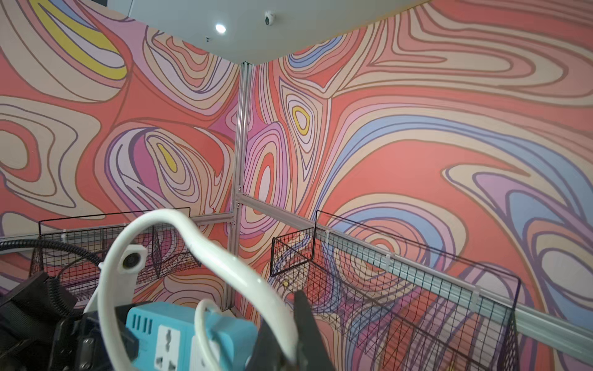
Has pixel column 413, row 75 got more than 0.7 m of space between it and the camera? Reply YES or NO. Answer: NO
Does the camera see pixel column 275, row 53 at a greater distance than pixel column 104, row 237? Reply YES or NO. Answer: YES
From where this photo was taken, how far away is pixel column 291, row 42? Answer: 0.632 m
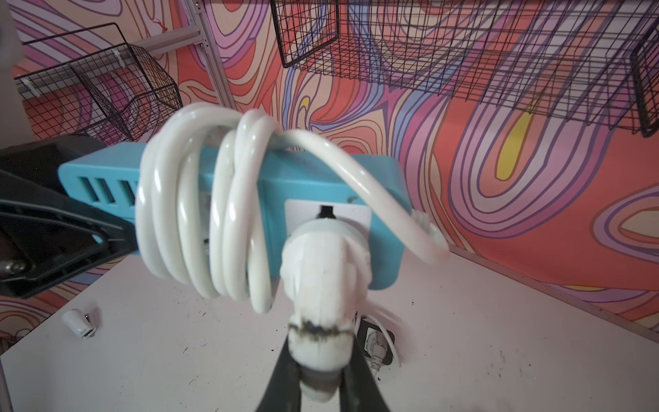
Has pixel column 516, row 376 got more than 0.2 m of space between it and the camera? Reply YES or NO. Answer: YES
Does the camera see pixel column 516, row 366 at a greater distance than pixel column 174, row 153? Reply YES or NO. Answer: YES
From where this photo was taken, how far away is pixel column 520, row 336? Answer: 0.408 m
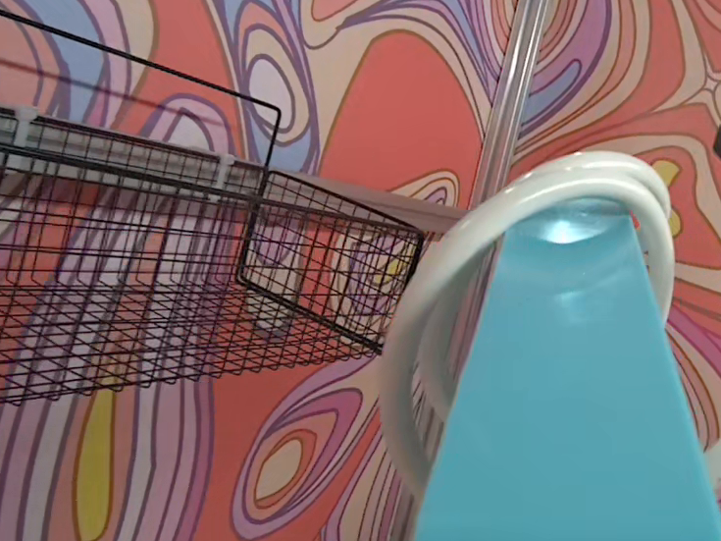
Has pixel column 143, row 522 got more than 1 m of space between it and the camera? Reply YES or NO. Answer: NO
Does the camera see pixel column 535, row 48 at a greater distance than pixel column 278, row 428? Reply YES or NO. Answer: YES
From where this photo was taken, how far away is pixel column 156, row 352? Answer: 0.580 m
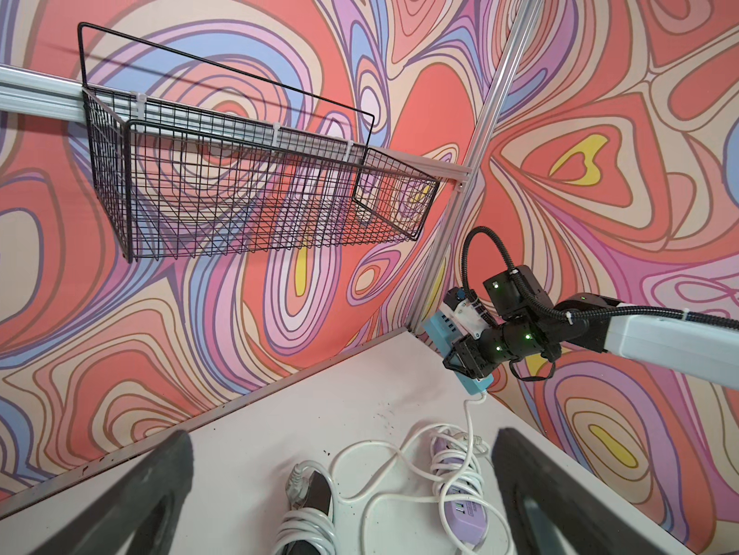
Has pixel column 396, row 91 got more than 0.4 m of space between it and the camera? Reply YES or NO. Answer: YES
Does the camera see pixel column 461, row 432 at a greater distance than pixel column 696, row 374? Reply YES or NO. Answer: YES
From where this photo was taken, how far away is pixel column 665, row 243? Answer: 0.615 m
